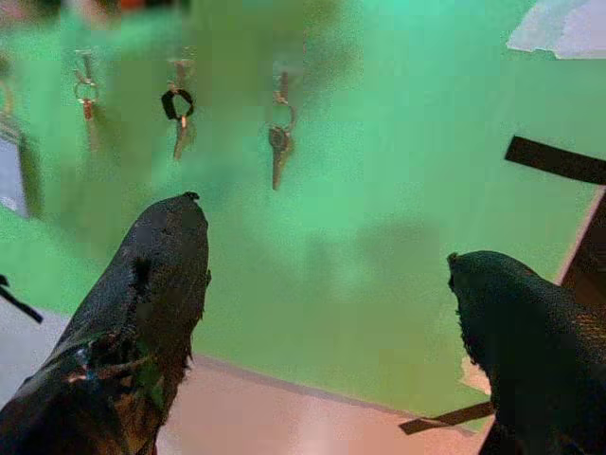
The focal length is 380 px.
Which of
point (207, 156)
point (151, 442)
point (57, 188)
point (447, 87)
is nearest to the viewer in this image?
point (151, 442)

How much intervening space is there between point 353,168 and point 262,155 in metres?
0.073

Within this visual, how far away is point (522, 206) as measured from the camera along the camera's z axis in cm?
27.3

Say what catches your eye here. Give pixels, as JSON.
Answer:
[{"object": "black ring", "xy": [178, 108]}]

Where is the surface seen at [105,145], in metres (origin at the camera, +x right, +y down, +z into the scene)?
(-0.174, -0.069, 0.334)

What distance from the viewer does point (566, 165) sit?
25.5 centimetres

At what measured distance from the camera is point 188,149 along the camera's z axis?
0.316 meters

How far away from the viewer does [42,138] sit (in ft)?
1.147

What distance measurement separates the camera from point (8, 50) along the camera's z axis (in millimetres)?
320

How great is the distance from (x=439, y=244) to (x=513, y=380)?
0.233 meters

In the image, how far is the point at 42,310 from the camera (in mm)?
459

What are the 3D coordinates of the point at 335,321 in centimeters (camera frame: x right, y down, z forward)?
(3.1, 9.1, 35.2)

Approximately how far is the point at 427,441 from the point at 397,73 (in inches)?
13.90

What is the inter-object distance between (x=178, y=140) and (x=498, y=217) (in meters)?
0.259

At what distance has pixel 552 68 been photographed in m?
0.237

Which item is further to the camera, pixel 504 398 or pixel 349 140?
pixel 349 140

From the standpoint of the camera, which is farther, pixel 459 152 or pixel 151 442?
pixel 459 152

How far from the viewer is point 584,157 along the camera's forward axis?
0.251 m
